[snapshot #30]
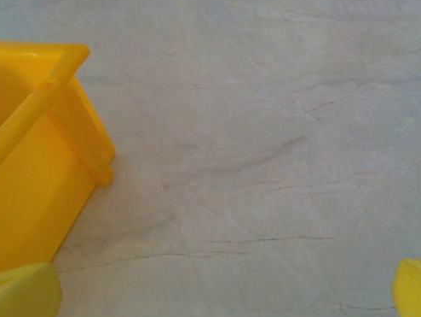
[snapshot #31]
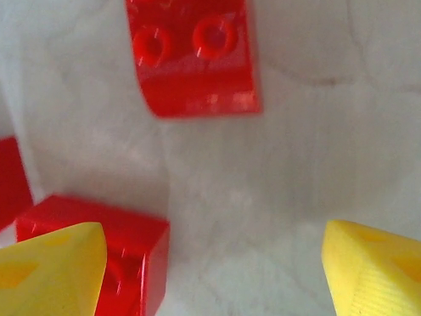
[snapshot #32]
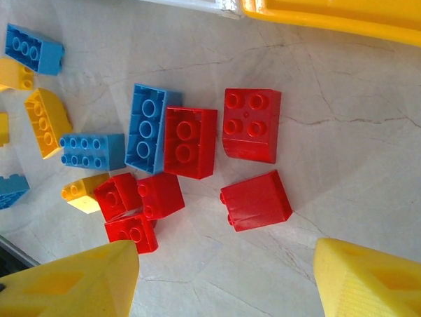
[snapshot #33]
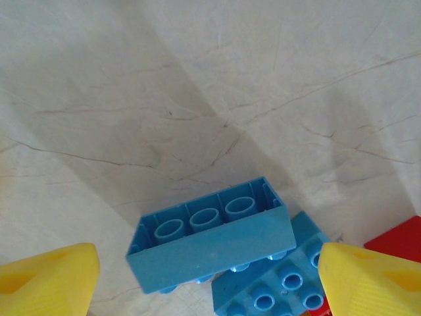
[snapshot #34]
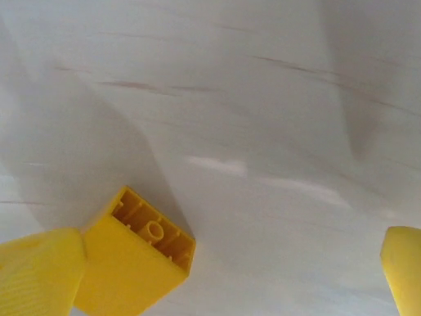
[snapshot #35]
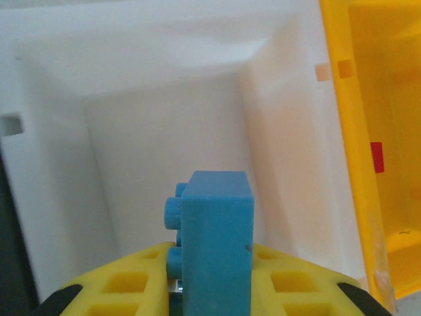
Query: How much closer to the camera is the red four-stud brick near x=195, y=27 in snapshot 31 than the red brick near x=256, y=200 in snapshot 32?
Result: 9.7 cm
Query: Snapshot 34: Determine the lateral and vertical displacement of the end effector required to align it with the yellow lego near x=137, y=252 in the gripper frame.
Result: left by 2.9 cm, then down by 0.6 cm
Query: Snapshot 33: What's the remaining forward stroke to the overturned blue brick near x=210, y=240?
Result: approx. 0.6 cm
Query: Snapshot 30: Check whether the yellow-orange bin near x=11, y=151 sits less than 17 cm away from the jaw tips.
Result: yes
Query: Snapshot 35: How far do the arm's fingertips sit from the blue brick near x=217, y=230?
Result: approx. 3.1 cm
